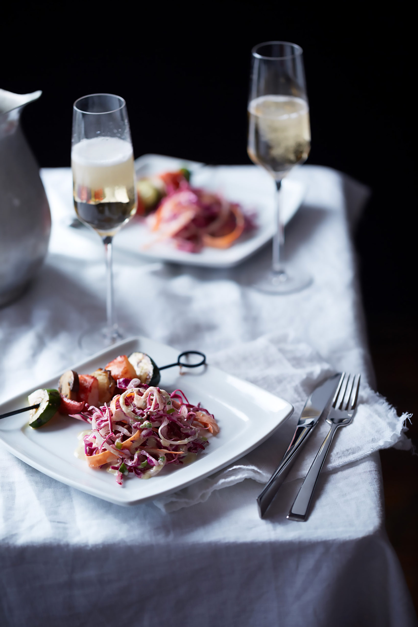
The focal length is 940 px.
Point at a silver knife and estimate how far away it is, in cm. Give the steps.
Location: (298, 439)
Edges: (259, 514), (338, 372)
Apparent span = √((338 − 259)² + (514 − 372)²) = 162 px
Physical span ≈ 13.5 cm
Distance from the camera = focal length × physical span ÷ apparent span = 940 × 13.5 ÷ 162 = 78.3 cm
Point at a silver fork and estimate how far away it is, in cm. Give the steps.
Location: (336, 421)
Edges: (294, 519), (354, 375)
Apparent span = √((354 − 294)² + (519 − 375)²) = 156 px
Physical span ≈ 13.2 cm
Distance from the camera = focal length × physical span ÷ apparent span = 940 × 13.2 ÷ 156 = 79.5 cm
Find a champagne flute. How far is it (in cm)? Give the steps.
Location: (103, 186)
Edges: (101, 93), (105, 345)
Apparent span = √((105 − 101)² + (345 − 93)²) = 252 px
Physical span ≈ 23.4 cm
Distance from the camera = focal length × physical span ÷ apparent span = 940 × 23.4 ÷ 252 = 87.3 cm
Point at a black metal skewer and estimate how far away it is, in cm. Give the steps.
Location: (186, 365)
Edges: (158, 367), (205, 355)
Apparent span = √((205 − 158)² + (367 − 355)²) = 49 px
Physical span ≈ 4.4 cm
Distance from the camera = focal length × physical span ÷ apparent span = 940 × 4.4 ÷ 49 = 84.4 cm
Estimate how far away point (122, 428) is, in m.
0.734
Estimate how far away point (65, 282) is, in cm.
106.0
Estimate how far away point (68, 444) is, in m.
0.758
